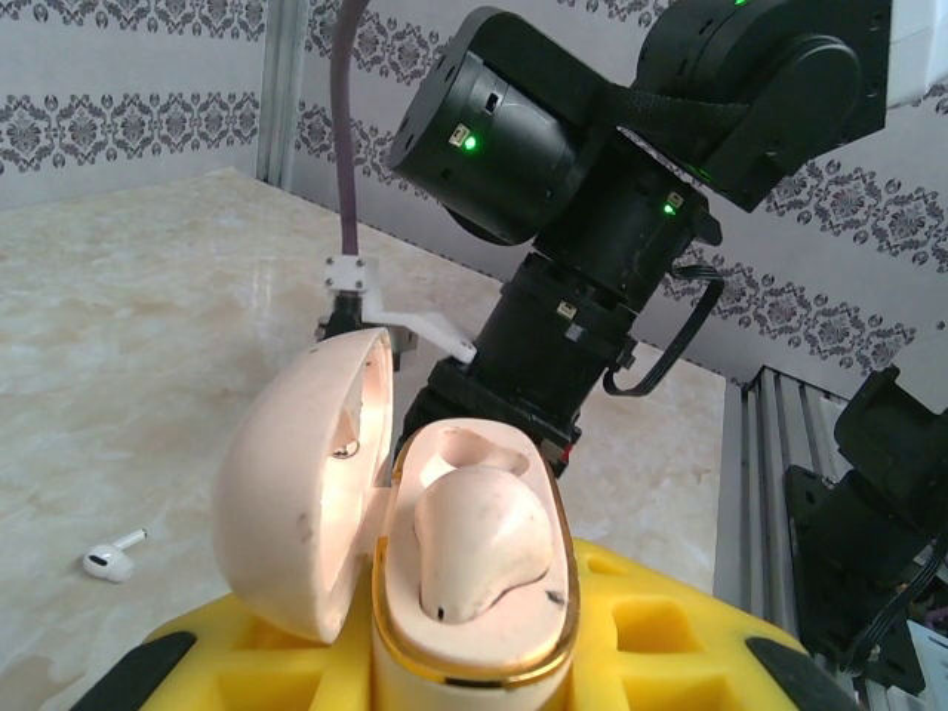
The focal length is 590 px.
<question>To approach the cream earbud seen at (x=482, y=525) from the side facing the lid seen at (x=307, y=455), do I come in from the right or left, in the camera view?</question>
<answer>left</answer>
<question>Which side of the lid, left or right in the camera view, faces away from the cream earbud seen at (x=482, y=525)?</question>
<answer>left</answer>
